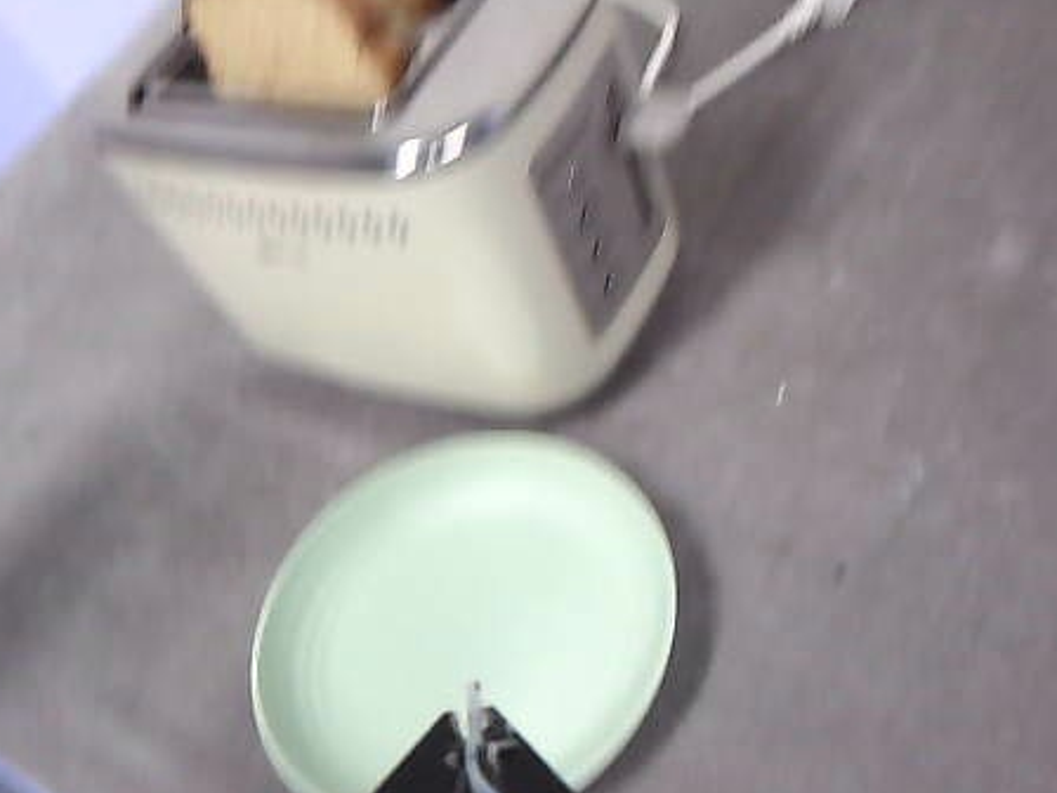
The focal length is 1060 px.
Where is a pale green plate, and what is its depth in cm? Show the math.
Position in the image: (496, 560)
Edges: (253, 650), (673, 589)
Span in the image = sqrt((673 - 253)^2 + (650 - 589)^2) = 424 px
Real span: about 19.6 cm
Depth = focal length * real span / span in the image = 1060 * 19.6 / 424 = 49.0 cm
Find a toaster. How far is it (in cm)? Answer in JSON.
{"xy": [461, 244], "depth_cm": 42.8}
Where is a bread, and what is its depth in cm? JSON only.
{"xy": [281, 36], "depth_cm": 44.2}
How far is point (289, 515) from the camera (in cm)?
57.1
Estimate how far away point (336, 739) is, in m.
0.48
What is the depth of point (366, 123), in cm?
41.4
